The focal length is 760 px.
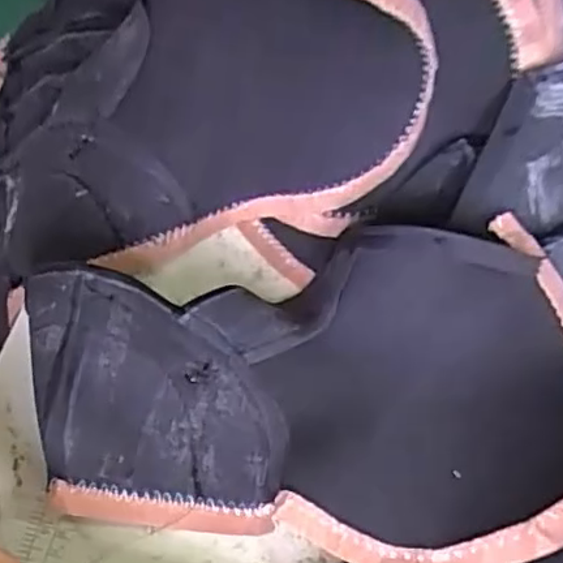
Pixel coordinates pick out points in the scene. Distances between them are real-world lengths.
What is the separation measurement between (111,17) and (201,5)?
0.09m

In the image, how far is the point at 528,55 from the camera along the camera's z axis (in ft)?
1.52

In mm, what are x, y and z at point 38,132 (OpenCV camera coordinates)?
(-167, -101, 520)

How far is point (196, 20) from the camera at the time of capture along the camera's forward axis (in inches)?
20.08

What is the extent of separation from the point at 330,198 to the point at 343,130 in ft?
0.22

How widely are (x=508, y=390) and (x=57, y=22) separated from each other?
0.41 m

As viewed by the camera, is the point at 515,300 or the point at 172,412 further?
the point at 515,300

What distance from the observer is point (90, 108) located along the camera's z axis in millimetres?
507

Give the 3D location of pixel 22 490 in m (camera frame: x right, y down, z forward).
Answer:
(-0.137, 0.110, 0.379)

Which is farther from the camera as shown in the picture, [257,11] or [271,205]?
[271,205]

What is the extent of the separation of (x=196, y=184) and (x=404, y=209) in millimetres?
196

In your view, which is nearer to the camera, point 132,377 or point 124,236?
point 132,377

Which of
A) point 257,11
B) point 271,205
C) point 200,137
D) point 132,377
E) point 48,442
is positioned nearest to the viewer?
point 48,442

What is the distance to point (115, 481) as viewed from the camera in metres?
0.37

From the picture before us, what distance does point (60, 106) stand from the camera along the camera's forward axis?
52.8cm

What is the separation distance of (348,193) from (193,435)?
201 millimetres

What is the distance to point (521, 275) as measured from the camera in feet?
1.45

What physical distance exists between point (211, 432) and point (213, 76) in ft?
0.90

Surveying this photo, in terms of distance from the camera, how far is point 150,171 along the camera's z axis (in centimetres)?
49.7

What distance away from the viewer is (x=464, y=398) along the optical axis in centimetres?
41.3

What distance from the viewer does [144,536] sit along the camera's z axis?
0.37 meters

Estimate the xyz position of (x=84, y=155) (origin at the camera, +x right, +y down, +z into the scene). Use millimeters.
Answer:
(-129, -81, 496)

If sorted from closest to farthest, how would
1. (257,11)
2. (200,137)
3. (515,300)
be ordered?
1. (515,300)
2. (257,11)
3. (200,137)
